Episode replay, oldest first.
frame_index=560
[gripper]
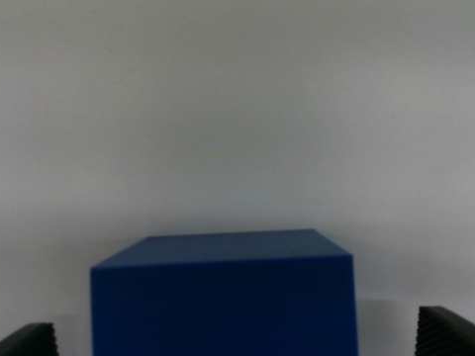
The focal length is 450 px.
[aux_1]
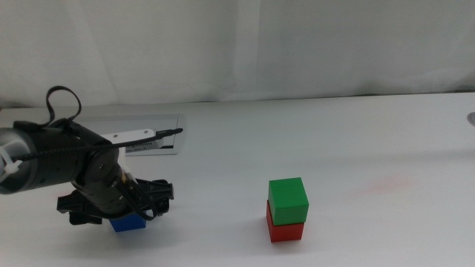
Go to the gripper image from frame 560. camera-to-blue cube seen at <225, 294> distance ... 10.6 cm
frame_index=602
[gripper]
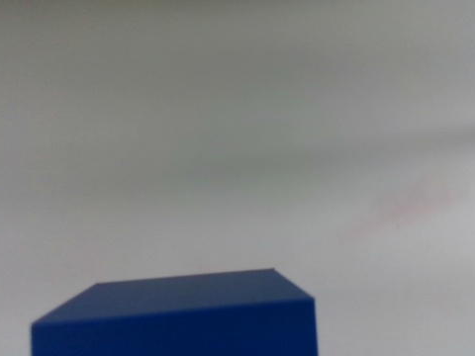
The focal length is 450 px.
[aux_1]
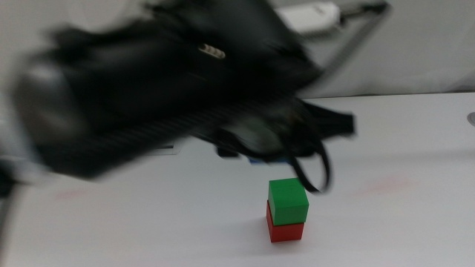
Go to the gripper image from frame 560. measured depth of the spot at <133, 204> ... 14.1 cm
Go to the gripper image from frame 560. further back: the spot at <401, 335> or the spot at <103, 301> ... the spot at <401, 335>
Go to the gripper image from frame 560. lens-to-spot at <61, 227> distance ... 14.3 cm
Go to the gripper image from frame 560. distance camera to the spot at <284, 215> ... 14.0 cm
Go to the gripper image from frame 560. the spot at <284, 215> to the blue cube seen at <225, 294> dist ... 4.1 cm
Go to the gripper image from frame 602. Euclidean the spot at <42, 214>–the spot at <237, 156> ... 15.7 cm
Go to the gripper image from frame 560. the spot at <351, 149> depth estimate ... 13.7 cm
